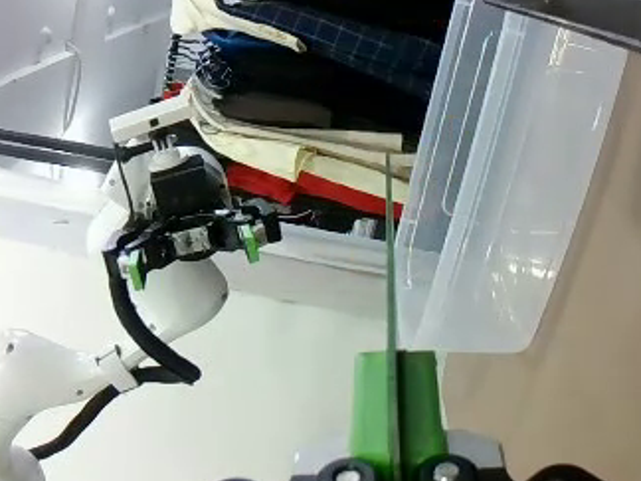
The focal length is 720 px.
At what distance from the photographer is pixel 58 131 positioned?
4.004 metres

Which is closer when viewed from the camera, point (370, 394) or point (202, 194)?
point (370, 394)

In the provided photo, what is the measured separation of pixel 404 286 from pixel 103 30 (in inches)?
166.87

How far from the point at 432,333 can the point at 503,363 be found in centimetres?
13.9

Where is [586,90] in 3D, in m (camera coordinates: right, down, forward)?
(0.190, -0.107, 0.478)

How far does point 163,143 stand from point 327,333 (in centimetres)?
128.8

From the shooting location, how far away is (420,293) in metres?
0.653

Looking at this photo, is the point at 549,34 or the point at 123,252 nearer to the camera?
the point at 549,34

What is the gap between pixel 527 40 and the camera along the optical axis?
17.62 inches

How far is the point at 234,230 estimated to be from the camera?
23.67 inches

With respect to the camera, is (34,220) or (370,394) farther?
(34,220)

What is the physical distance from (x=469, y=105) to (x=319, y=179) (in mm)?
1334

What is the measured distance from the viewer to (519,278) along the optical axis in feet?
1.752

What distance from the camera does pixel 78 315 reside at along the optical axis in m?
1.887

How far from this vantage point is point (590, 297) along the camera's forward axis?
1.585 ft

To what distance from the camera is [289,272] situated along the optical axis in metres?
2.004

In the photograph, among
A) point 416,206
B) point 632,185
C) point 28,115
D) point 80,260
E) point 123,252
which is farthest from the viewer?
point 28,115

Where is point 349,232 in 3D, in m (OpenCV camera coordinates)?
(0.100, -0.027, 2.501)

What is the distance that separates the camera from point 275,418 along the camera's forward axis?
6.555 ft

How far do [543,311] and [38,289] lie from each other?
161.7 cm

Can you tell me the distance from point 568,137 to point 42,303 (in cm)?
170.4

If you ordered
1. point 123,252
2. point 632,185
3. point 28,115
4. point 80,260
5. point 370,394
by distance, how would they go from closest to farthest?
point 370,394 < point 632,185 < point 123,252 < point 80,260 < point 28,115

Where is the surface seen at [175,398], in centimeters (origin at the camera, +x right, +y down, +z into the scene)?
(-42.0, 45.4, 199.4)
